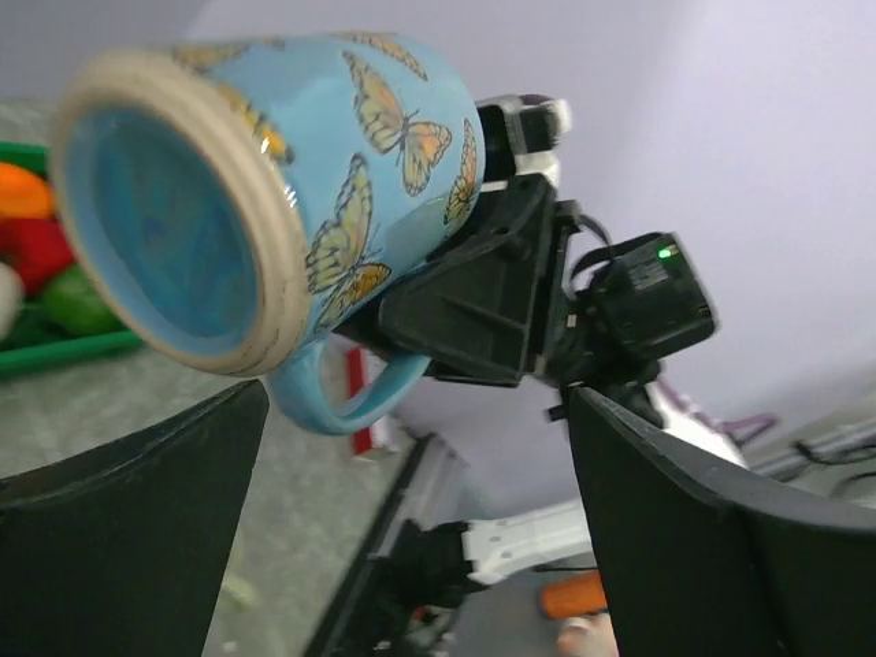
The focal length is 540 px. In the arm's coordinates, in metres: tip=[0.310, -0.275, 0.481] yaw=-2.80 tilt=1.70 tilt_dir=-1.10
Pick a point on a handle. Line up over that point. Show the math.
Handle: pixel (293, 383)
Where the gripper would land: below the image
Offset right in the image ≈ -0.022 m
Offset up in the image ≈ 0.011 m
Image right, in the arm's axes = (cos(yaw), sin(yaw)) = (cos(-2.80), sin(-2.80)) = (-0.942, -0.335)
Image up, in the arm's axes = (-sin(yaw), cos(yaw)) = (0.335, -0.942)
Move = offset right × image right + offset up × image up = -0.022 × (-0.942, -0.335) + 0.011 × (0.335, -0.942) = (0.024, -0.003) m
Goal = tip + move = (0.310, -0.275) + (0.024, -0.003) = (0.334, -0.278) m
Length of the move = √(0.024² + (-0.003)²) = 0.024 m
Lined up before the move (within 0.02 m)? 0.024 ≥ 0.02, so no
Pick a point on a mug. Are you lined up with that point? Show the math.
Mug: pixel (251, 185)
Where the gripper would land: below the image
Offset right in the image ≈ -0.067 m
Offset up in the image ≈ 0.000 m
Image right, in the arm's axes = (cos(yaw), sin(yaw)) = (cos(-2.80), sin(-2.80)) = (-0.942, -0.335)
Image up, in the arm's axes = (-sin(yaw), cos(yaw)) = (0.335, -0.942)
Move = offset right × image right + offset up × image up = -0.067 × (-0.942, -0.335) + 0.000 × (0.335, -0.942) = (0.063, 0.022) m
Goal = tip + move = (0.310, -0.275) + (0.063, 0.022) = (0.373, -0.253) m
Length of the move = √(0.063² + 0.022²) = 0.067 m
Lined up (within 0.02 m)? 0.067 ≥ 0.02, so no
